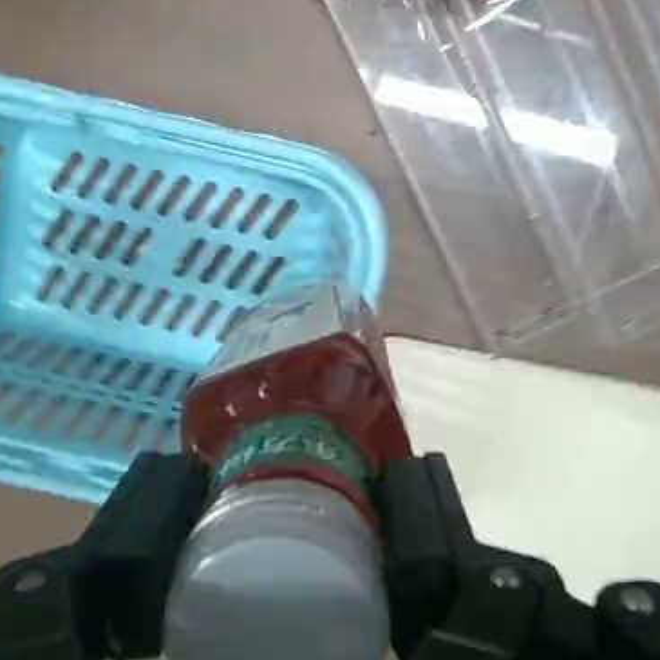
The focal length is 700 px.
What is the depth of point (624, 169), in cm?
54.6
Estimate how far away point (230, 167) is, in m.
0.55
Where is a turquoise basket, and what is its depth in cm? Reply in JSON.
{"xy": [31, 257], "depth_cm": 57.0}
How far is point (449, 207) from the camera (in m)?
0.56
